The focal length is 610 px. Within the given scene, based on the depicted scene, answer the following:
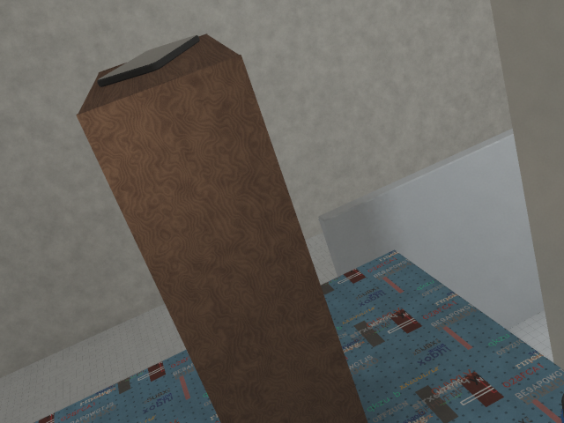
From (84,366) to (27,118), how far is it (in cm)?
109.2

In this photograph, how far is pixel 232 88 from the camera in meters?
0.55

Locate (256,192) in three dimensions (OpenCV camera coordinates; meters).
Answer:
(-0.025, -0.018, 0.590)

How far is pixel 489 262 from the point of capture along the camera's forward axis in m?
1.92

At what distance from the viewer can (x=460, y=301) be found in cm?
108.5

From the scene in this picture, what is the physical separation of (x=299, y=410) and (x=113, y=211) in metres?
2.24

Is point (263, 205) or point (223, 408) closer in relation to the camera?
point (263, 205)

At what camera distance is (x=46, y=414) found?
96.77 inches

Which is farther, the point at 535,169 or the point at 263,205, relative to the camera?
the point at 535,169

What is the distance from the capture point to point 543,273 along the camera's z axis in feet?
4.83

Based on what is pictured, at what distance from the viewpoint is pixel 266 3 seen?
271.2cm

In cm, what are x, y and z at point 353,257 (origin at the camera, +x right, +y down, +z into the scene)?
(20.7, 13.3, 175.8)

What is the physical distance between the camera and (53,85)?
254.8 cm

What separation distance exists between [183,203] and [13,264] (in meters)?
2.41

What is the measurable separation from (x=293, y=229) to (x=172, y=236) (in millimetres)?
119

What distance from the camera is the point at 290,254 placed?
61.9 centimetres

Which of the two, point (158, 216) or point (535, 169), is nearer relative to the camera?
point (158, 216)

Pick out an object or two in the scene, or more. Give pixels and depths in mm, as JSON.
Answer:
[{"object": "phone", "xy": [148, 61], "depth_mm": 668}]
